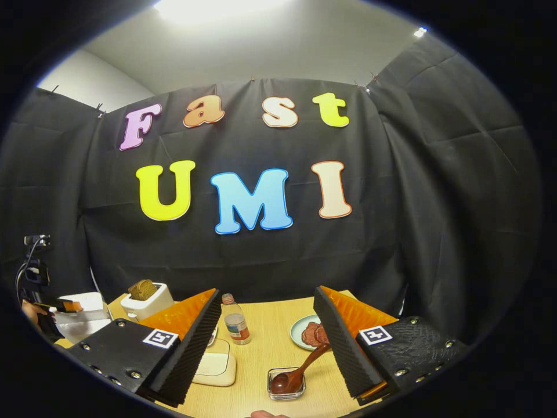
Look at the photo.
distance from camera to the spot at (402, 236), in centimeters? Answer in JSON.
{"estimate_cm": 82.8}
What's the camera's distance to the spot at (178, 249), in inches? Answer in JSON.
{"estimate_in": 31.4}
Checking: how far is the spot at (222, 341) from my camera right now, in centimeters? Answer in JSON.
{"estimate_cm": 45.0}
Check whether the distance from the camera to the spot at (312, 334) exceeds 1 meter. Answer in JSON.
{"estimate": false}
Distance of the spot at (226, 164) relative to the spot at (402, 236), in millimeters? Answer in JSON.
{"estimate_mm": 999}
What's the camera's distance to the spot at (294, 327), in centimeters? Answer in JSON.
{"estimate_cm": 50.4}
